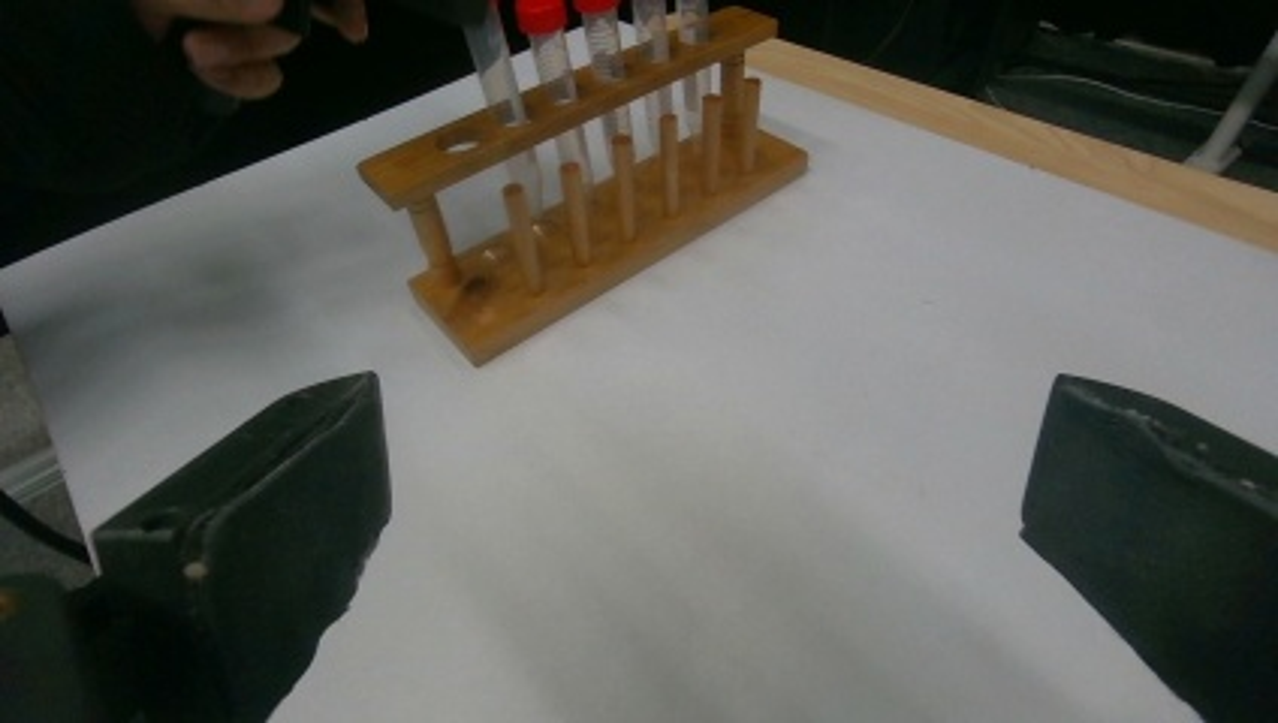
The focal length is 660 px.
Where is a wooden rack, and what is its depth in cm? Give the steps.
Pixel: (498, 290)
Edge pixels: (428, 259), (757, 116)
Apparent size = √((757 − 428)² + (259 − 116)²) = 359 px
Actual size ≈ 19.3 cm
Depth = focal length × actual size / apparent size = 660 × 19.3 / 359 = 35.5 cm
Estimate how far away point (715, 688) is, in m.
0.213
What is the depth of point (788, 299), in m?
0.334
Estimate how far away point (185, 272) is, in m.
0.385
